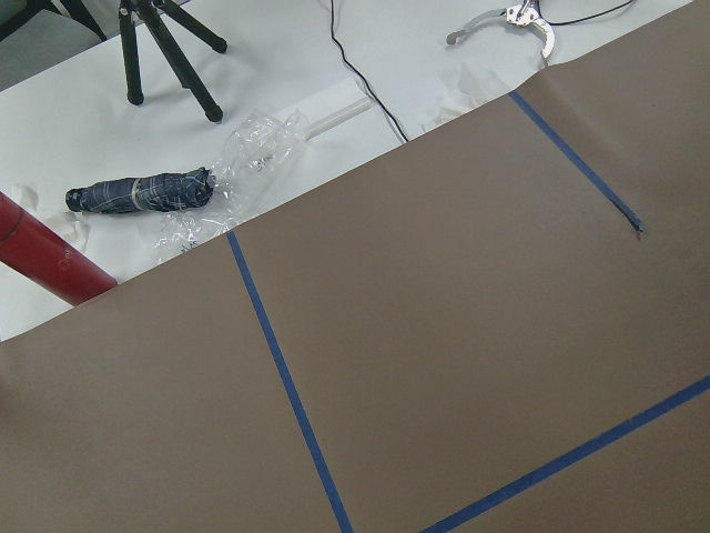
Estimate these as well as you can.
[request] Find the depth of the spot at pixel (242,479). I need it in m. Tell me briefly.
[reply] The camera sees the spot at pixel (242,479) at a depth of 0.497 m.
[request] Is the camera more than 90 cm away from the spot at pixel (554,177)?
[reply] No.
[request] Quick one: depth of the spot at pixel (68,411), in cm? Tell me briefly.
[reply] The estimated depth of the spot at pixel (68,411) from the camera is 56.7 cm.
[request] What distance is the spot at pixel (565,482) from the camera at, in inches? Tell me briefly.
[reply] From where the picture was taken, the spot at pixel (565,482) is about 17.5 in away.
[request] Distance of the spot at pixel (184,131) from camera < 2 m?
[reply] Yes.
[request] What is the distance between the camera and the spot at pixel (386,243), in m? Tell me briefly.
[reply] The distance between the lens and the spot at pixel (386,243) is 0.591 m.
